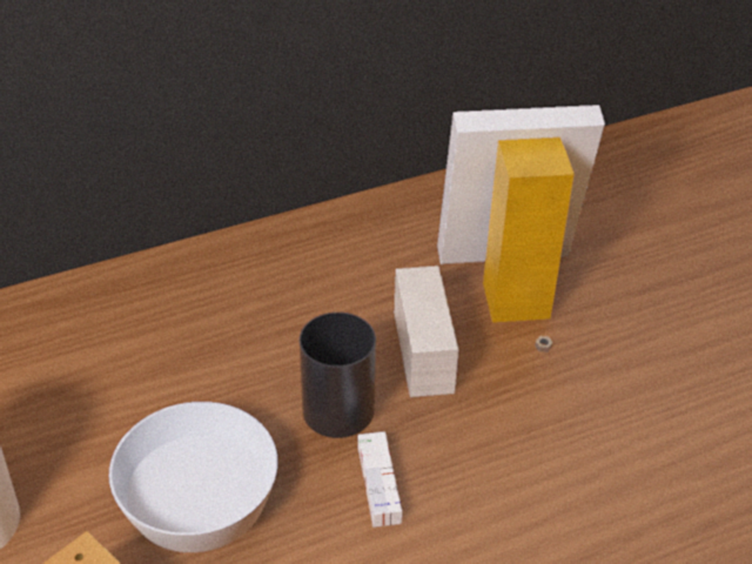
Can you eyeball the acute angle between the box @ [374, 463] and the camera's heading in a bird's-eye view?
10°.
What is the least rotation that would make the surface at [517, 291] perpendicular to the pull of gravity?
90°.
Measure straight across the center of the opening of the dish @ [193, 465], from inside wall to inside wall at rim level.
12.3 cm.
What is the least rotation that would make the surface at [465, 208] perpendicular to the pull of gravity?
79°.
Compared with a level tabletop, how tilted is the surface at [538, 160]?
0°.
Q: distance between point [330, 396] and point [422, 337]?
9.6 cm.
